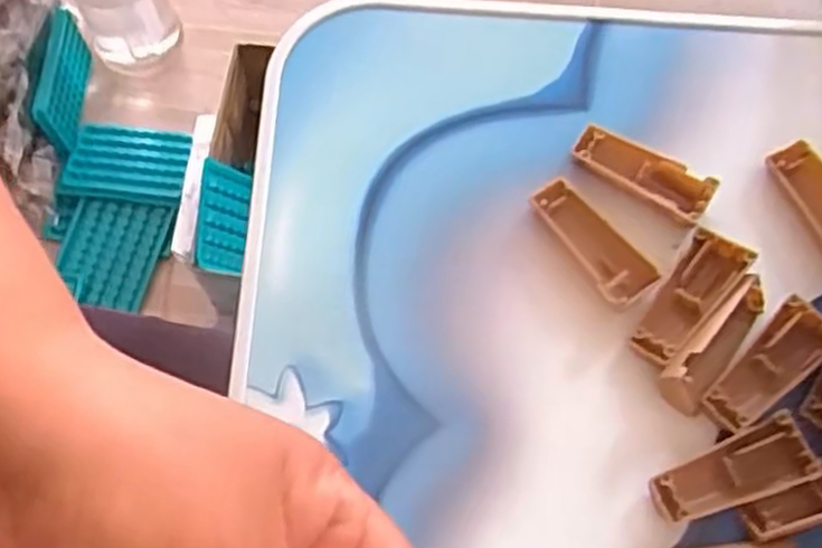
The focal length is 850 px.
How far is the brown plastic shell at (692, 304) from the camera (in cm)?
28.5
